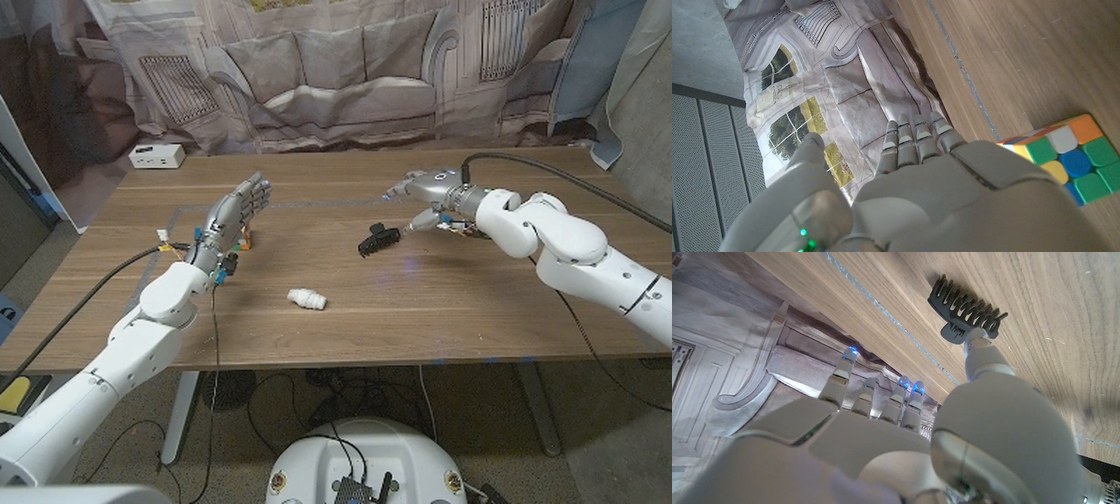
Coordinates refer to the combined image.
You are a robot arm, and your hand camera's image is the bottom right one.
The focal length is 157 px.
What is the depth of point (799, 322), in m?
0.443
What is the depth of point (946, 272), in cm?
20.4
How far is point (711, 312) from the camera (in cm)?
33.4
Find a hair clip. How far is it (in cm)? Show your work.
Pixel: (964, 315)
Edge pixels: (929, 297), (995, 338)
Size in pixels = sqrt((995 - 929)^2 + (338 - 297)^2) = 78 px
Real size: about 10.8 cm
Distance from the camera = focal length * real size / size in pixels = 157 * 10.8 / 78 = 21.7 cm
